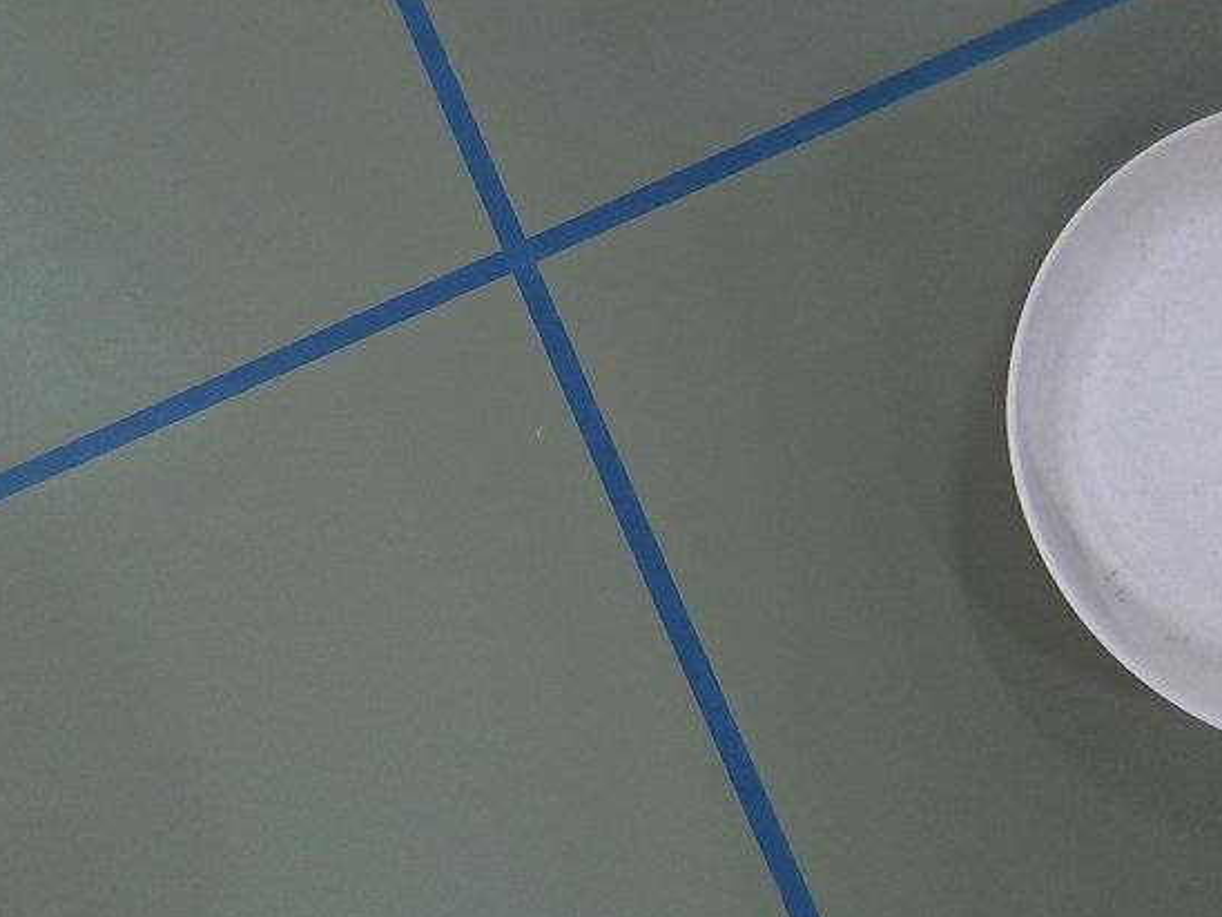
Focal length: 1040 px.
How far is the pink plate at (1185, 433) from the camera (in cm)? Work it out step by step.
True size ≈ 18.7 cm
Edges: (1149, 148), (1149, 686)
Size in the image = 686 - 148 = 538 px
Distance from the camera = focal length * true size / size in the image = 1040 * 18.7 / 538 = 36.1 cm
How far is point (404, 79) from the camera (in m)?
0.413
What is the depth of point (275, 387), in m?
0.407
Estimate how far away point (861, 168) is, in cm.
39.8
